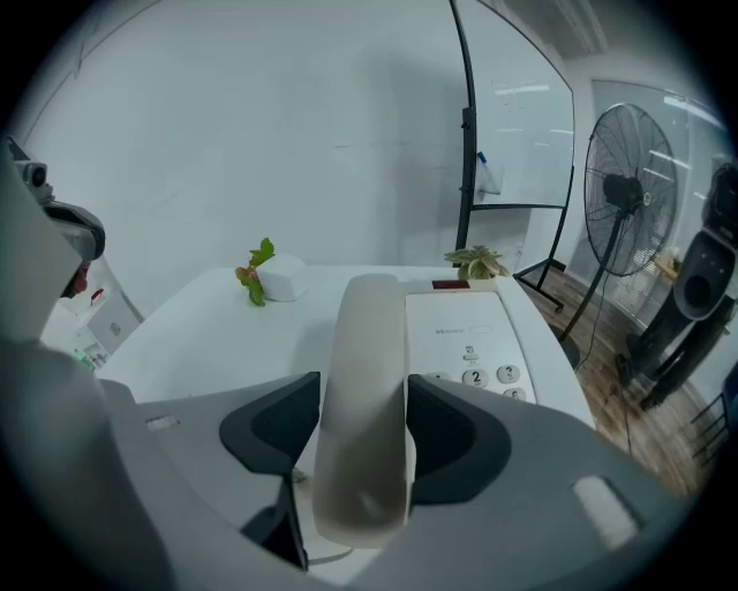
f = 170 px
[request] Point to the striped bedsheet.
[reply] striped bedsheet not found
[request] If you measured straight from the point at column 446, row 299 to the point at column 356, row 252 with a ruler, what would you get? Measure in cm.
[reply] 67
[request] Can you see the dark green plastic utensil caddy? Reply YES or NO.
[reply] NO
[request] Point to the cream handset, then give the depth in cm.
[reply] column 363, row 393, 8 centimeters
[request] Is the point at column 378, row 303 further back in the scene than the point at column 397, row 241? Reply YES or NO.
[reply] NO
